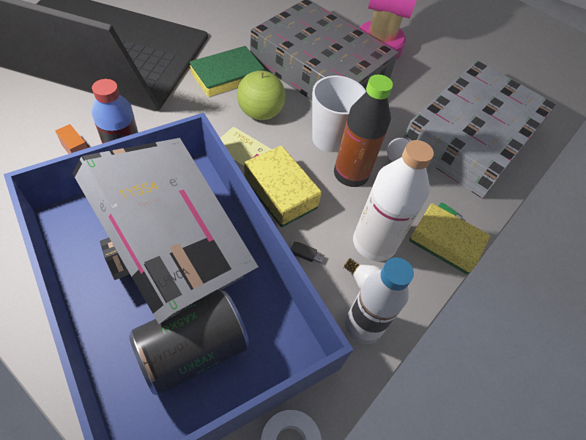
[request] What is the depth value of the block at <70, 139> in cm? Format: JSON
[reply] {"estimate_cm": 64.2}
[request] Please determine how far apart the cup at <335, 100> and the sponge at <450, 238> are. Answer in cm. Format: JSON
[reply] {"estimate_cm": 27.5}
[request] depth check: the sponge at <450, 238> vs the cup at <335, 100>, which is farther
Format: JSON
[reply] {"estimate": "cup"}
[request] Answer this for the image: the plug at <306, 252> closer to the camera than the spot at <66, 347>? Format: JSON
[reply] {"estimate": false}
